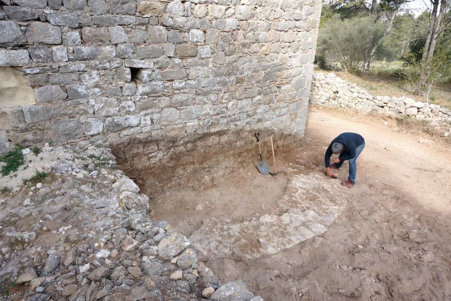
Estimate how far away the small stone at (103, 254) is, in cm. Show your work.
Edge pixels: (95, 254), (110, 253)
Actual span ≈ 12.8 cm
Apparent span = sqrt((110 - 95)^2 + (254 - 253)^2) = 15 px
Focal length ≈ 270 px
Distance from the camera = focal length * actual span / apparent span = 270 * 12.8 / 15 = 230.4 cm
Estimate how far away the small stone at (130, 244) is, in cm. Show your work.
Edge pixels: (133, 238), (125, 251)
Actual span ≈ 13.8 cm
Apparent span = sqrt((133 - 125)^2 + (251 - 238)^2) = 15 px
Distance from the camera = focal length * actual span / apparent span = 270 * 13.8 / 15 = 248.4 cm
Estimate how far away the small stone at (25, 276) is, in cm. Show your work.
Edge pixels: (16, 283), (35, 271)
Actual span ≈ 17.5 cm
Apparent span = sqrt((35 - 16)^2 + (283 - 271)^2) = 22 px
Distance from the camera = focal length * actual span / apparent span = 270 * 17.5 / 22 = 214.8 cm
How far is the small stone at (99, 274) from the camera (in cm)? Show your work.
Edge pixels: (87, 278), (110, 269)
Actual span ≈ 19.3 cm
Apparent span = sqrt((110 - 87)^2 + (278 - 269)^2) = 25 px
Distance from the camera = focal length * actual span / apparent span = 270 * 19.3 / 25 = 208.4 cm
